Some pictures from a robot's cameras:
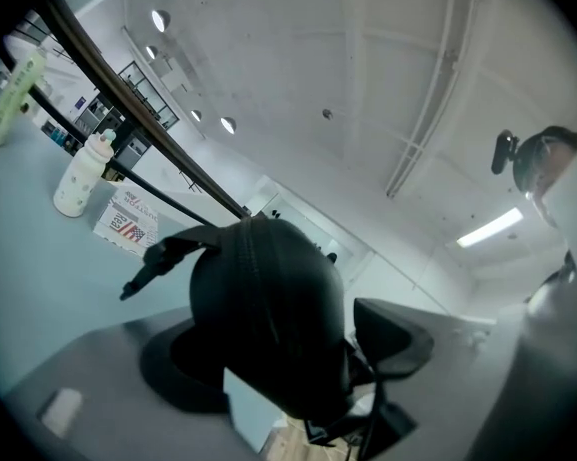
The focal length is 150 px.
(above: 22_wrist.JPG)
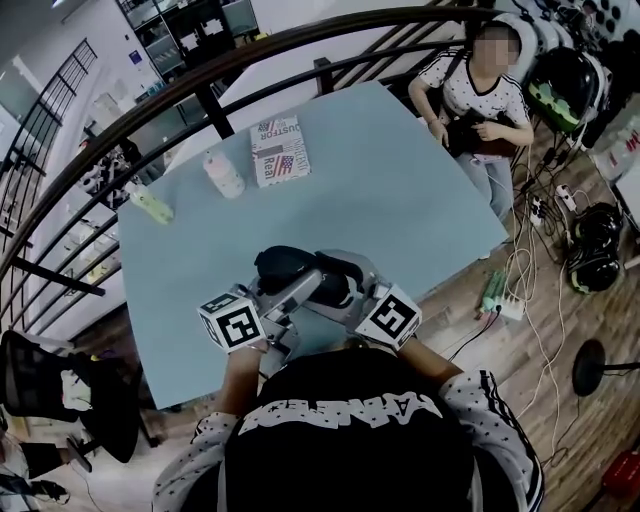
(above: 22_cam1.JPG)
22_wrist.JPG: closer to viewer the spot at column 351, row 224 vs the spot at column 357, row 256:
The spot at column 351, row 224
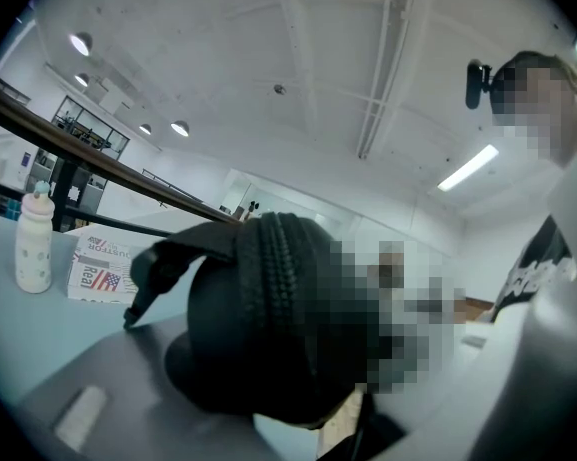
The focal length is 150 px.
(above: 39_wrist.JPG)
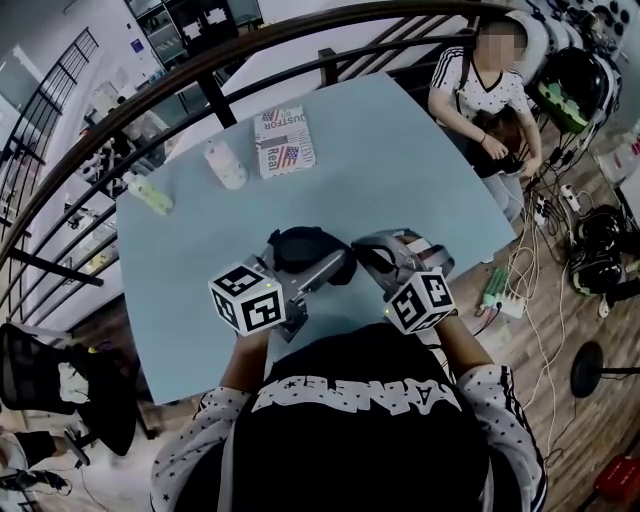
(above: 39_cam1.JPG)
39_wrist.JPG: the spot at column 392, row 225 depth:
9ft
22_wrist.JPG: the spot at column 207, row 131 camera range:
18ft
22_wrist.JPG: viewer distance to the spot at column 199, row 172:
2ft
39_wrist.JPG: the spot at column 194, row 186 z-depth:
14ft
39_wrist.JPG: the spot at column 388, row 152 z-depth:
9ft
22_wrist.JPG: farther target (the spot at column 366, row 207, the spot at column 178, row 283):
The spot at column 366, row 207
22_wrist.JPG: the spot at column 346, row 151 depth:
11ft
